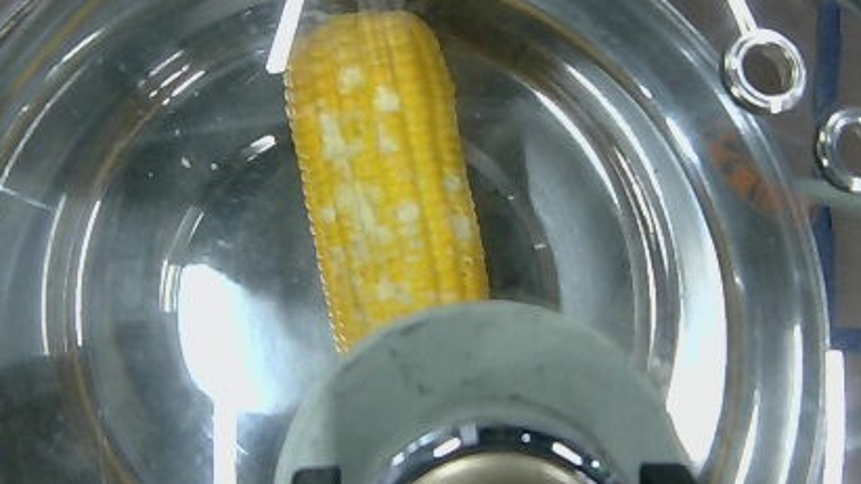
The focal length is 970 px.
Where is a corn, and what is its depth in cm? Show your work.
Position in the image: (367, 78)
Edges: (305, 189), (463, 158)
Span in pixels = sqrt((463 - 305)**2 + (189 - 158)**2) = 161 px
Physical span ~ 4.7 cm
Distance from the camera = focal length * physical span / span in pixels = 970 * 4.7 / 161 = 28.3 cm
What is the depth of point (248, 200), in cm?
30.7
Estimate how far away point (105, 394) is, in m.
0.28
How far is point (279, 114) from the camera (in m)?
0.30
